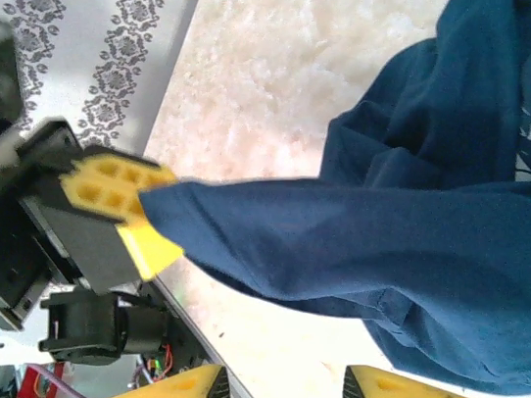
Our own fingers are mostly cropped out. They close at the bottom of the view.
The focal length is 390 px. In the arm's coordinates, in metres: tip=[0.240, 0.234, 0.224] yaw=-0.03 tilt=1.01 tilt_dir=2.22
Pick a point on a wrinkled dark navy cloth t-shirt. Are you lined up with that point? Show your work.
Wrinkled dark navy cloth t-shirt: pixel (428, 233)
Where the gripper would land if it went straight down: (523, 358)
Offset right in the picture: about 0.009 m (measured parallel to the ground, though from here the point appears left of the landing spot)
Offset up in the picture: about 0.050 m
Picture right, in the arm's axes = (cos(yaw), sin(yaw)) = (cos(-0.03), sin(-0.03)) = (1.000, -0.030)
Picture up, in the arm's axes = (-sin(yaw), cos(yaw)) = (0.030, 1.000)
Move = offset right * picture right + offset up * picture up = 0.009 * (1.000, -0.030) + 0.050 * (0.030, 1.000) = (0.010, 0.050) m
Target = tip + move = (0.240, 0.234) + (0.010, 0.050) = (0.250, 0.284) m
Distance to move = sqrt(0.010^2 + 0.050^2) = 0.051 m
Lined up (within 0.02 m)? 0.051 >= 0.02, so no
